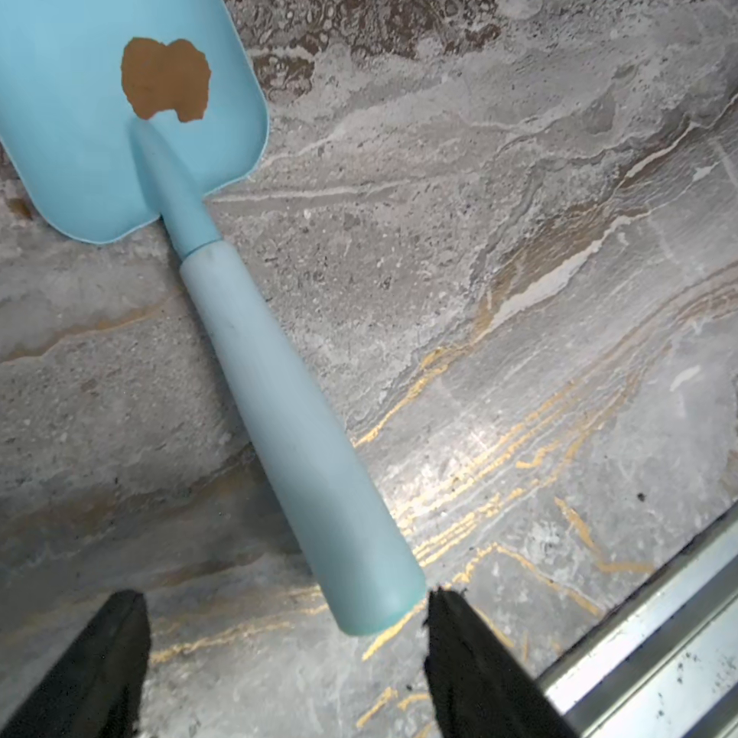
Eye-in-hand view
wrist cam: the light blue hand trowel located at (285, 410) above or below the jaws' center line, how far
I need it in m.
up: 0.011
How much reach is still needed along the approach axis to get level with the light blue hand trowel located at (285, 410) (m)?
0.049
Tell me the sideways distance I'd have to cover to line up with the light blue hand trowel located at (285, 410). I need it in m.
left: 0.002
